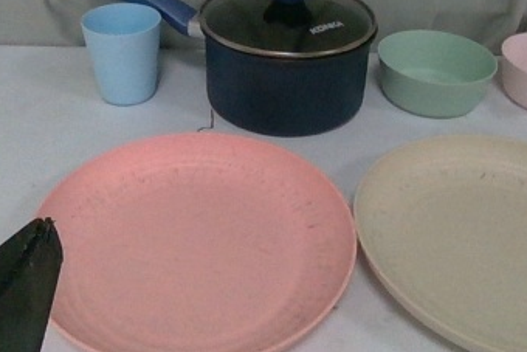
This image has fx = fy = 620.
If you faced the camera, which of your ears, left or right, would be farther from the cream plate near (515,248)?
right
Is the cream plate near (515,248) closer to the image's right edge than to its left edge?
yes
